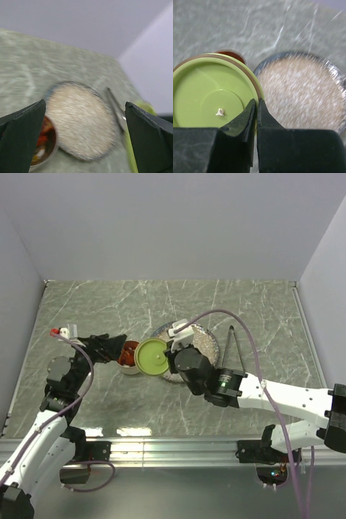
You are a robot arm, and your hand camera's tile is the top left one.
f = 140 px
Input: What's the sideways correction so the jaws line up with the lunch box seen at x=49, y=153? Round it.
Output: Roughly 8 cm left for the lunch box seen at x=49, y=153.
